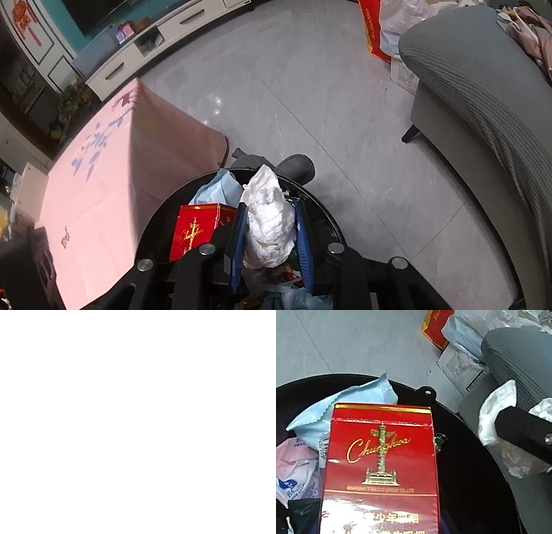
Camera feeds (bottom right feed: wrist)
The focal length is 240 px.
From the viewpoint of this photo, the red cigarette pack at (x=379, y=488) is 10.6cm away.
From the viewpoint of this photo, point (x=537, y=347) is 54.9cm away.
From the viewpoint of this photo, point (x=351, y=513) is 9.8cm away.
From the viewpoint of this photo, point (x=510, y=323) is 69.1cm away.
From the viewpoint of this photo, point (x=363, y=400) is 15.0cm away.
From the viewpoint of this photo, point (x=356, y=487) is 10.5cm away.
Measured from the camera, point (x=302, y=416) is 13.9cm away.
